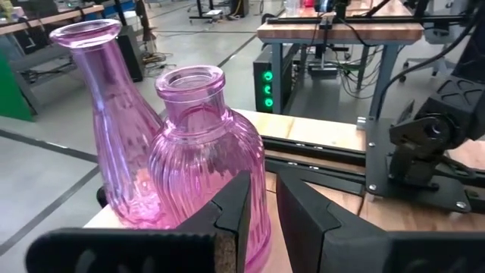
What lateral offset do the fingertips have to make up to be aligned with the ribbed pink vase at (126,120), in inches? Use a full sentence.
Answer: To line the gripper up with the ribbed pink vase at (126,120), it needs to move 3.2 in left.
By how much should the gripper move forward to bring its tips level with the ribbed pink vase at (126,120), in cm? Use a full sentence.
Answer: Counting only the direction the gripper points, the ribbed pink vase at (126,120) is ahead of the jaw tips by 4.7 cm.
